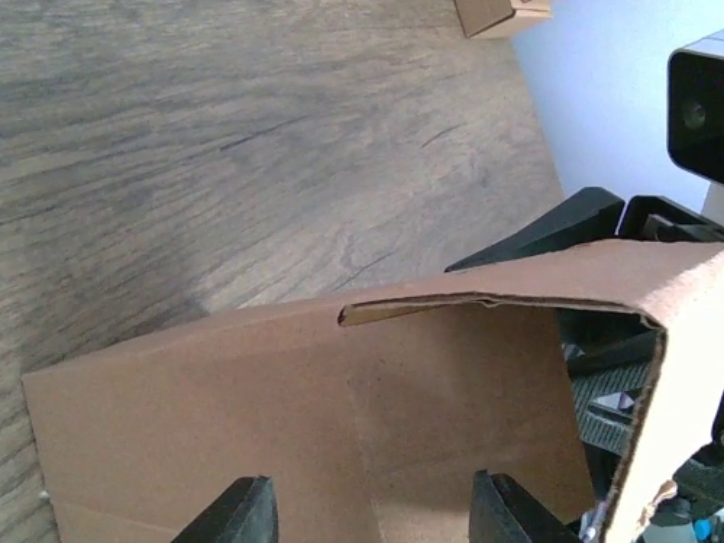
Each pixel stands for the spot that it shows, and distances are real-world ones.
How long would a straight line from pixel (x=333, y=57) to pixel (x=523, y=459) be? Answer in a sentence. It comes to 13.7 inches.
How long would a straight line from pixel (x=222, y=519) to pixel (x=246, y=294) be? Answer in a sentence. It comes to 9.5 inches.
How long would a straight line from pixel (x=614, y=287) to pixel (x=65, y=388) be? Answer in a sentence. It comes to 6.9 inches.
